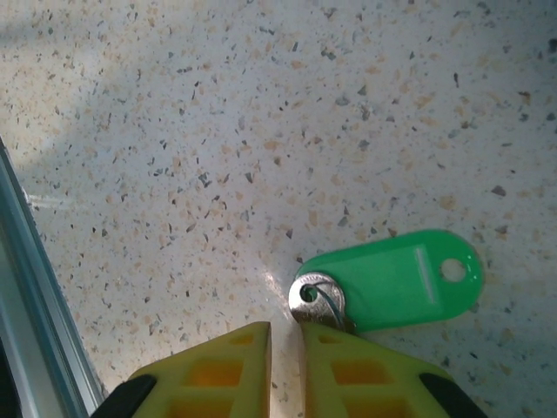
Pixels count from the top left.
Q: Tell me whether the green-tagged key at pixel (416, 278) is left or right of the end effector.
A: right
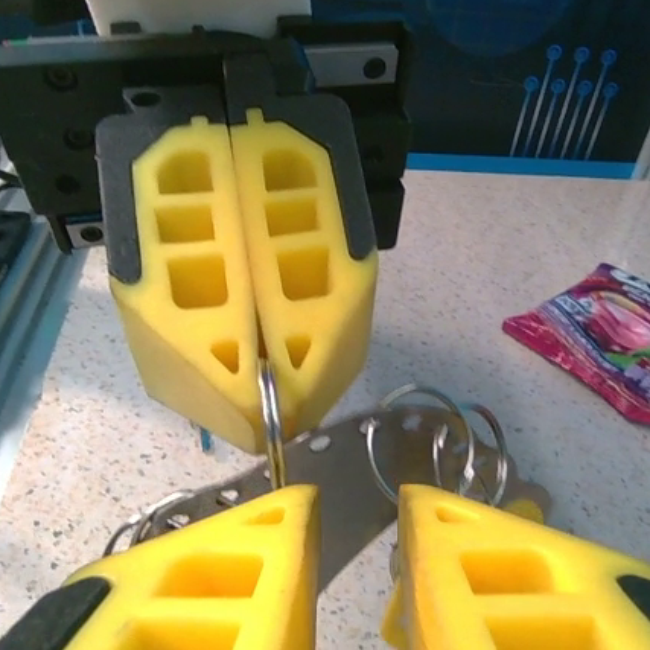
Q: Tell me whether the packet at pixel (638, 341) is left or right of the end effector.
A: right
